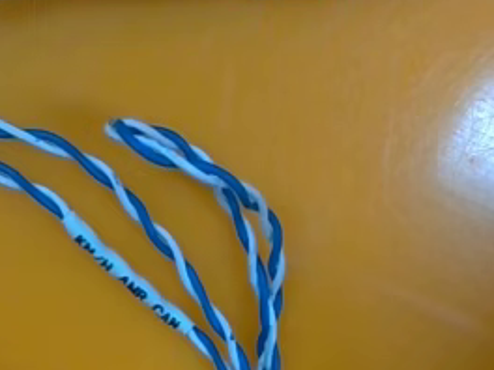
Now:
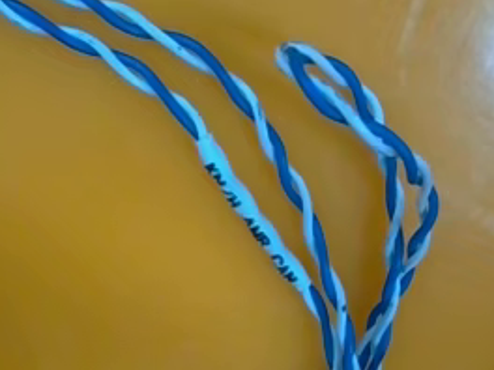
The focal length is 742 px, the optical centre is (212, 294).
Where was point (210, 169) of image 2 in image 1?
[79, 241]
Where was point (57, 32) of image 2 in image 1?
out of view
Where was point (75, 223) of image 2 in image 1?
out of view
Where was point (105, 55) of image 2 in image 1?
out of view
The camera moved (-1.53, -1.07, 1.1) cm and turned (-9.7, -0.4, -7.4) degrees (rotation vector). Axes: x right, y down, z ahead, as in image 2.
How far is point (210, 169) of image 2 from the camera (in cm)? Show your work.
Same point in image 1: (79, 241)
Lens distortion: small
Corrected for the turn = (79, 241) rotated by (9.7, 0.4, 7.4) degrees = (97, 95)
Parallax in x = 97 - 210 = -113 px
Pixels from centre = 97 - 212 = -115 px
Depth = (focal length * move right - pixels from centre * move ahead) / parallax = (742 * (-1.53) - (-115) * 1.1) / (-113) = (-1135.26 - (-126.5)) / (-113) = -1008.76 / (-113) = 8.9 cm
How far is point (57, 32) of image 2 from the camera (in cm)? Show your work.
Same point in image 1: out of view, so can't triangulate
Depth by eye: about 7.9 cm
